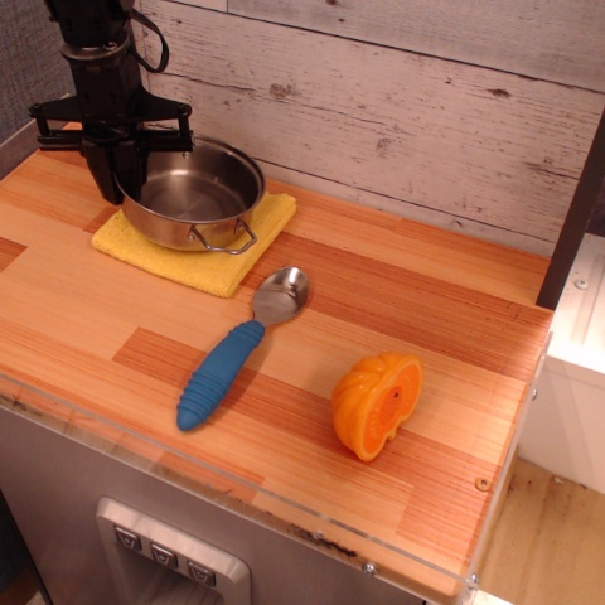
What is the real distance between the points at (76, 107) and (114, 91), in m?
0.038
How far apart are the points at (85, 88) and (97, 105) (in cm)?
1.2
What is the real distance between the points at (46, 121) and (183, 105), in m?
0.090
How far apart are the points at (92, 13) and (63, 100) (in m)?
0.079
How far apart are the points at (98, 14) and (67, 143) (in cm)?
9.6
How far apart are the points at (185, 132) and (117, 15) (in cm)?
8.1
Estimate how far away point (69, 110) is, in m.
0.480
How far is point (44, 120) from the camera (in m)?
0.487
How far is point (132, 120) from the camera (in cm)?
47.0
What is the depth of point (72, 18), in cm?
42.7
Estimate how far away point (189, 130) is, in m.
0.487
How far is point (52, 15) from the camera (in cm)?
43.7
